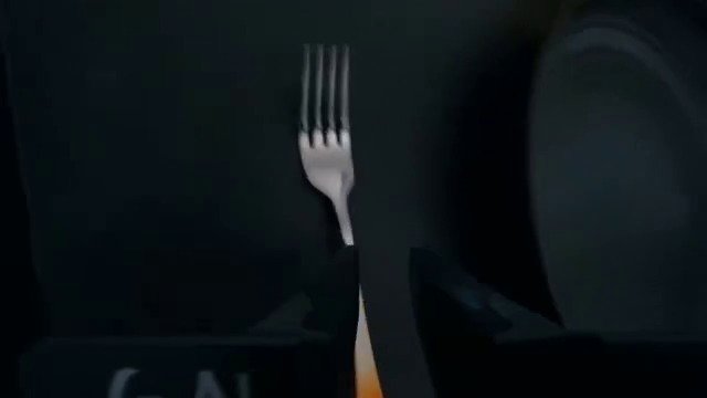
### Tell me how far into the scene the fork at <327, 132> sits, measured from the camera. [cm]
~14.3 centimetres

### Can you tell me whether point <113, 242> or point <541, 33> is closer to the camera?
Point <113, 242>

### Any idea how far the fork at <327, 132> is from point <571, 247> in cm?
~15.1 centimetres

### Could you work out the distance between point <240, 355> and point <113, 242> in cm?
~10.0 centimetres

